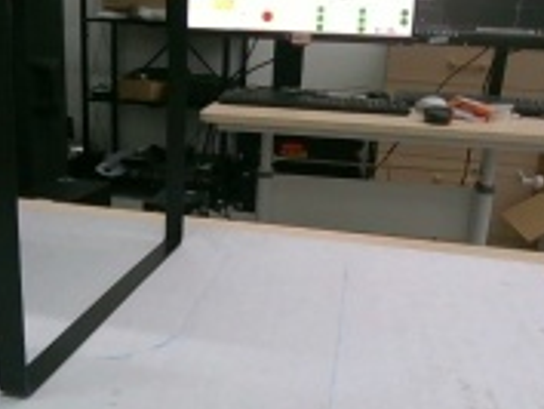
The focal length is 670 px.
1. Which has the lower depth value, the surface at (149, 44) or the surface at (542, 195)?
surface at (542, 195)
2. How much more distant from the viewpoint is the surface at (207, 66) than the surface at (4, 81) (m)? Round it.
3.2
3. Along the viewing direction, how far away is the surface at (250, 146) (m)? Round it.
2.5
4. So how far away from us is the surface at (505, 1) in this picture (m)? Round it.
1.6
5. Quick sanity check: the surface at (256, 389) more than 0.1 m out from the camera? Return a boolean.
true
